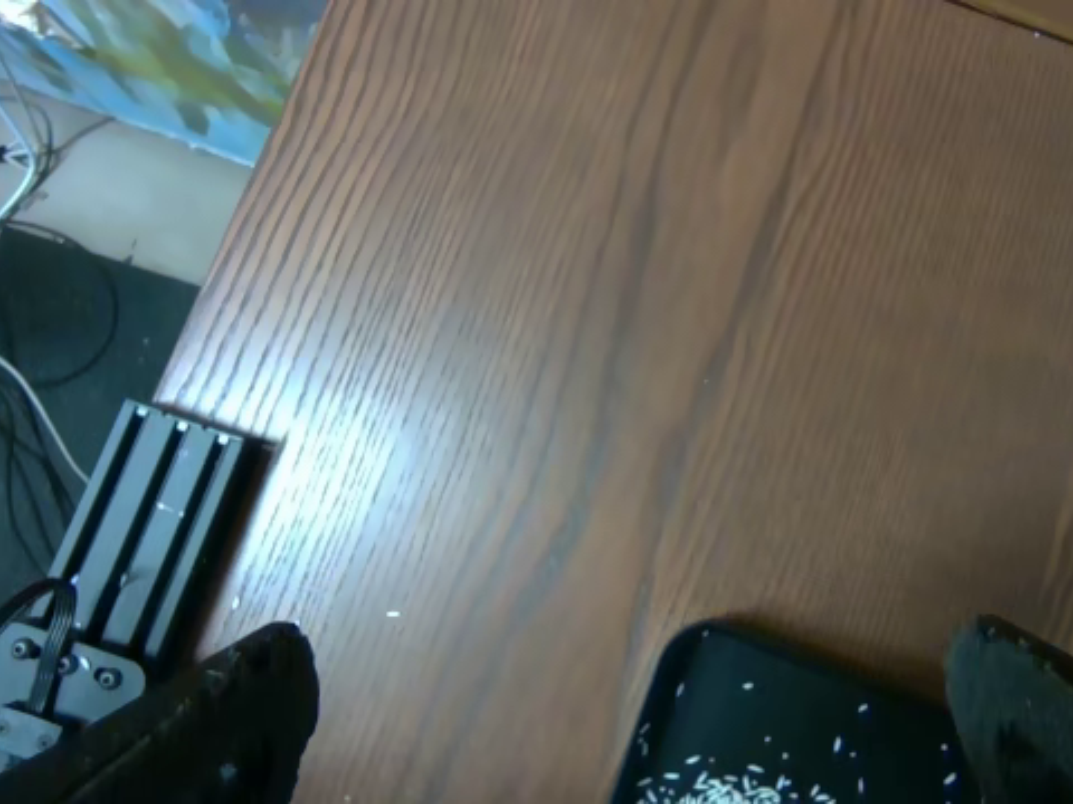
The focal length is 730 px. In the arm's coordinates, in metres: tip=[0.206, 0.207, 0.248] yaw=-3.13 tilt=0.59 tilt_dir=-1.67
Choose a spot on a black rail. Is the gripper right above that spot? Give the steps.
Black rail: at (141, 537)
Spot straight below the gripper: (584, 540)
Gap right in the picture: about -0.202 m
Gap up in the picture: about 0.001 m
Picture right, in the arm's axes = (cos(yaw), sin(yaw)) = (cos(-3.13), sin(-3.13)) = (-1.000, -0.012)
Picture up, in the arm's axes = (-sin(yaw), cos(yaw)) = (0.012, -1.000)
Move = gap right * picture right + gap up * picture up = -0.202 * (-1.000, -0.012) + 0.001 * (0.012, -1.000) = (0.202, 0.001) m
Target = tip + move = (0.206, 0.207) + (0.202, 0.001) = (0.408, 0.208) m
Distance to move = sqrt(0.202^2 + 0.001^2) = 0.202 m
Lined up (within 0.02 m)? 0.202 >= 0.02, so no
